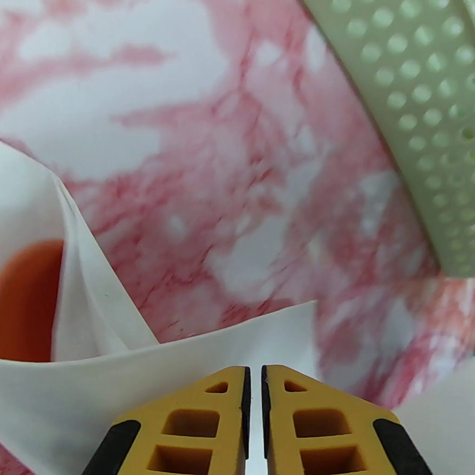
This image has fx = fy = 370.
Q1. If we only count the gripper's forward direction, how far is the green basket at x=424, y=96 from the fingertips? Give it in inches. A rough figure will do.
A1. 4

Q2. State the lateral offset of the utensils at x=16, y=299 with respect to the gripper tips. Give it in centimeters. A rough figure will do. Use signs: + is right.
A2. -5

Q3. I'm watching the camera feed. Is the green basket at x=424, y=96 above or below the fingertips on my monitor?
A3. above

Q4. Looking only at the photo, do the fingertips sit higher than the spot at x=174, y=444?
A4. yes

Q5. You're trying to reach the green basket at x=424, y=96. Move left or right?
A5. right

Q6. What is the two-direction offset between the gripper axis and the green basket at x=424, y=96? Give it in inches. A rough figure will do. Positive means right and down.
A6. 4, -2

